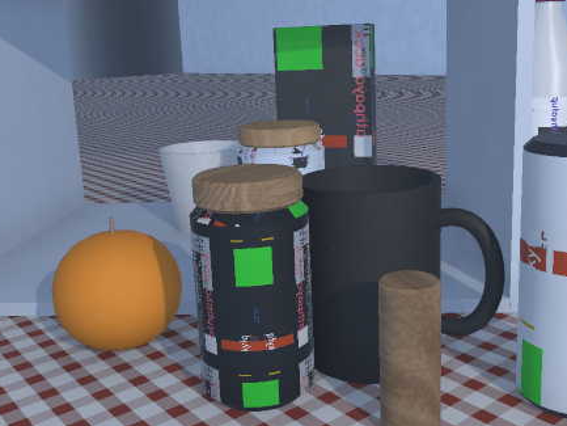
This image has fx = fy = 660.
Q1. How far apart, point to point, are the mug seen at (377, 248) and the jar seen at (253, 285) in cm? Leave out the unit.
A1. 7.0

Q2. Please give distance of the point at (415, 346) from the cylinder seen at (410, 355). (in cm) Leave out the unit.
A2. 0.5

Q3. Give the depth of the mug seen at (377, 248) relative to the camera. (in cm) Leave out the unit.
A3. 34.6

